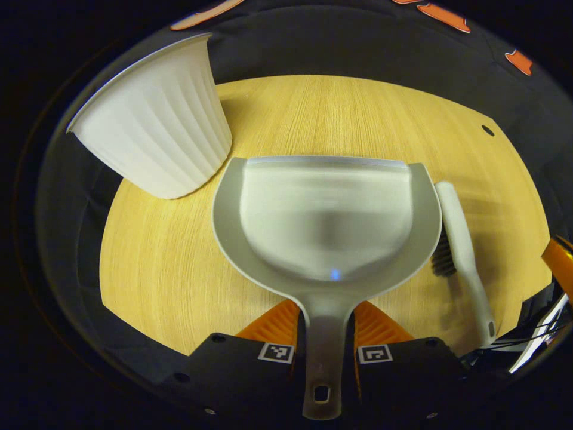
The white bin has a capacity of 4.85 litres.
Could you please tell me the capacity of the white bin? 4.85 litres
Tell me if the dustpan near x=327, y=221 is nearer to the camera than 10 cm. no
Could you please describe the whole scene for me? A gripper is holding a light grey dustpan by its handle above a wooden tabletop. A white ribbed bin sits to the left, and a brush with a pale handle and dark bristles lies to the right. Dark material surrounds the table, with a few orange shapes near the top edge.
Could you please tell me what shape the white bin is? It is a round, tapered tub that is wider at its open rim than at its base.
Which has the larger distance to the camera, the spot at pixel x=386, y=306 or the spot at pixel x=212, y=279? the spot at pixel x=212, y=279
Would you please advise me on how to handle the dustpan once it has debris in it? Keep it level, with the front edge tilted slightly up, so that nothing spills out.
